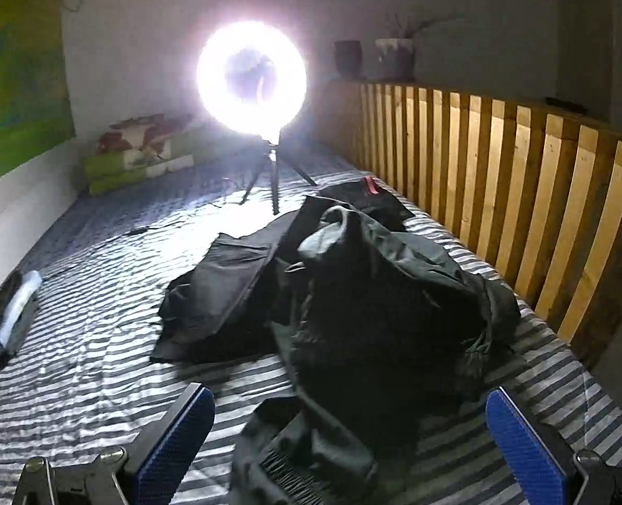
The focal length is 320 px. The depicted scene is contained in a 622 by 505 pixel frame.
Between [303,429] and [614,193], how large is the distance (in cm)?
40.6

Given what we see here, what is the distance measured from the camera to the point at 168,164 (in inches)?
58.34

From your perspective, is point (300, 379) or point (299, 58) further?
point (299, 58)

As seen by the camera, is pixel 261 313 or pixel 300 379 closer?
pixel 300 379

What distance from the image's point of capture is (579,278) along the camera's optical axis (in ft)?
1.03

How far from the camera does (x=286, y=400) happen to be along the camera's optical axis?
0.978ft

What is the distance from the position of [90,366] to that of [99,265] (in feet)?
1.24

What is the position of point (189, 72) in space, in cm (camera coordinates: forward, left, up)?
(170.3, 78.5, 113.8)

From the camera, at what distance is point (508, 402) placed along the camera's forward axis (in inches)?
3.14

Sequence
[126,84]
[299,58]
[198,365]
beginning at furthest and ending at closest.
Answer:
1. [126,84]
2. [299,58]
3. [198,365]

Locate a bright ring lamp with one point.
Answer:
(252, 79)

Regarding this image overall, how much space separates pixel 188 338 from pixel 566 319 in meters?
0.50

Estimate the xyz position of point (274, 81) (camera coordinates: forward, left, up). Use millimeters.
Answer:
(730, 100, 431)

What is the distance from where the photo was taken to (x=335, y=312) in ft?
1.03

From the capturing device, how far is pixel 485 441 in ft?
0.77

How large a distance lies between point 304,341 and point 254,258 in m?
0.21

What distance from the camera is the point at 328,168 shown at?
1.05 metres

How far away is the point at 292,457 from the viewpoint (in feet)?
0.81

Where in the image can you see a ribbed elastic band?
(295, 481)

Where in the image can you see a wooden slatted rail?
[516,181]
